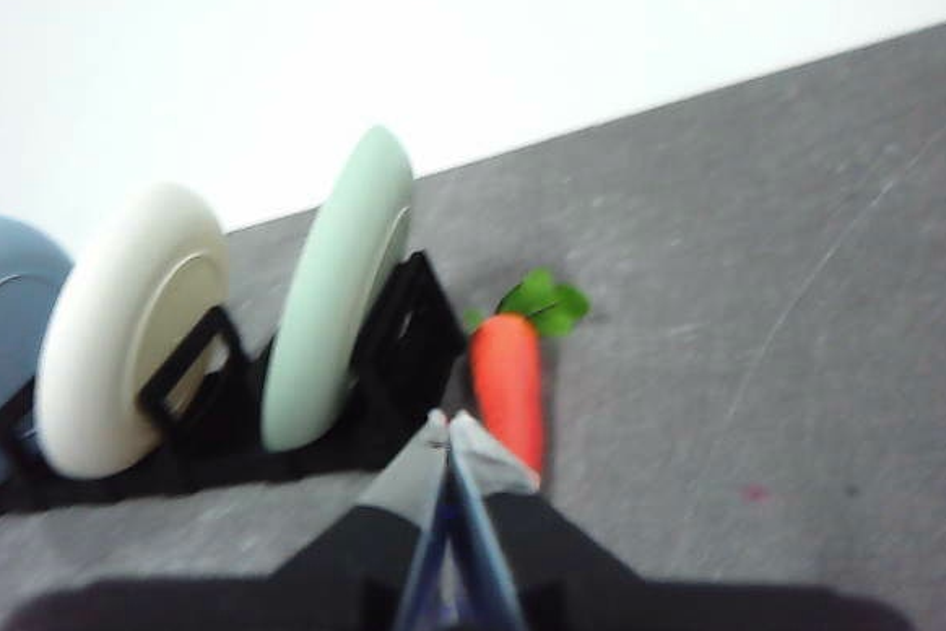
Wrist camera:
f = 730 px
Counting only the direction the gripper points, the carrot located at (509,381) is ahead of the jaw tips by 240 mm.
With respect to the gripper tips, the lateral displacement of the carrot located at (509,381) is 33 mm right.
